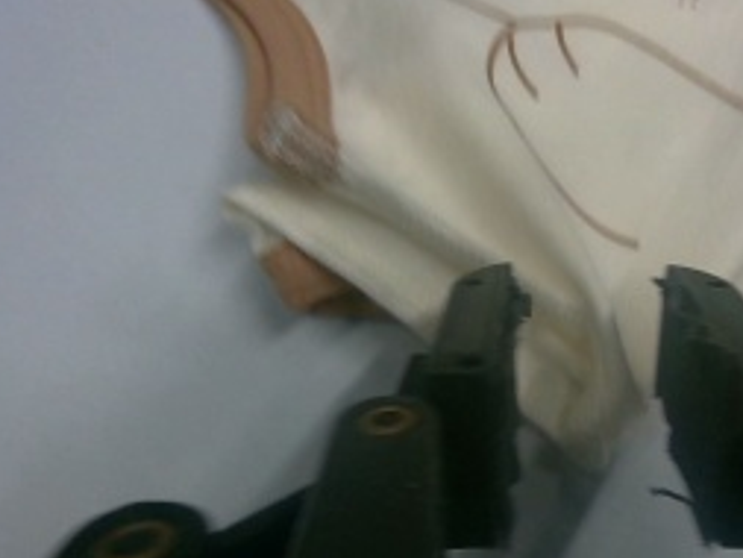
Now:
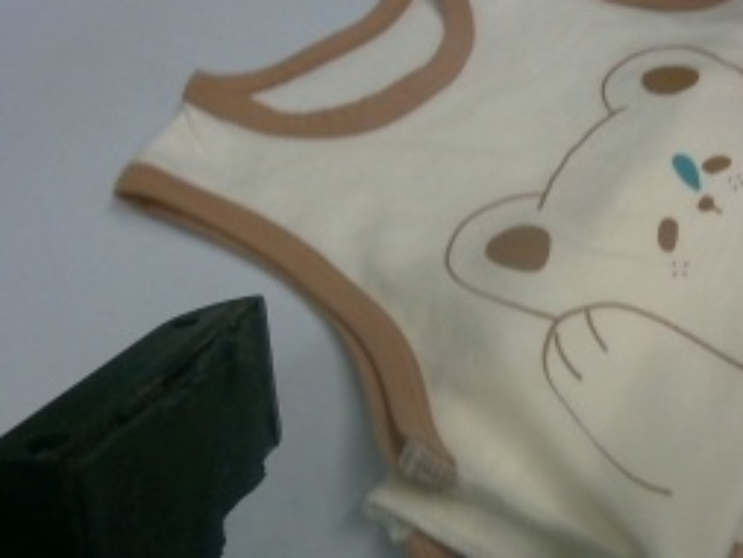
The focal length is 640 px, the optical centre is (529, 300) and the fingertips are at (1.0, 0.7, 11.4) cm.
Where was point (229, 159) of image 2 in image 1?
out of view
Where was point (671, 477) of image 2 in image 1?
[640, 225]
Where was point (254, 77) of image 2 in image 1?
out of view
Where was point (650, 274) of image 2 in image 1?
out of view
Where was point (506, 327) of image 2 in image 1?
[445, 21]
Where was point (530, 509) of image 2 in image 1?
[436, 222]
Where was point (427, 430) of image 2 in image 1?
[316, 115]
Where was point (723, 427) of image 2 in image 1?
[719, 179]
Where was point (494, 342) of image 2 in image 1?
[427, 37]
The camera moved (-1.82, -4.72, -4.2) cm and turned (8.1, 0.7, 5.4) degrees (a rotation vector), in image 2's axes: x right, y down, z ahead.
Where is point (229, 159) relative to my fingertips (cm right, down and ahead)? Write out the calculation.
Match in image 1: out of view, so can't triangulate
Depth by eye ≈ 21.9 cm
Right of the camera = (x - centre x) * depth / focal length = (229 - 529) * 21.9 / 640 = -10.3 cm
Down from the camera = (y - centre y) * depth / focal length = (159 - 300) * 21.9 / 640 = -4.8 cm
From the fingertips = (right, down, depth) - fingertips = (-10.3, -4.8, 21.9) - (1.0, 0.7, 11.4) = (-11.3, -5.5, 10.5) cm
Would closing now pinch that exact spot? no
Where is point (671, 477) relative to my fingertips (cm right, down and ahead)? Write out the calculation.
Match in image 1: (640, 225)
Lens distortion: small
Without the rotation = (640, 225) rotated by (-8.1, -0.7, -5.4) degrees = (628, 306)
Disparity in y = 306 - 477 = -171 px
Pixels from centre = 306 - 300 = 6 px
Depth = (focal length * move down - pixels from centre * move ahead) / disparity = (640 * (-4.72) - 6 * (-4.2)) / (-171) = (-3020.8 - (-25.2)) / (-171) = -2995.6 / (-171) = 17.5 cm
Right of the camera = (x - centre x) * depth / focal length = (671 - 529) * 17.5 / 640 = 3.9 cm
Down from the camera = (y - centre y) * depth / focal length = (477 - 300) * 17.5 / 640 = 4.8 cm
From the fingertips = (right, down, depth) - fingertips = (3.9, 4.8, 17.5) - (1.0, 0.7, 11.4) = (2.9, 4.1, 6.1) cm
Would closing now pinch that exact spot? no
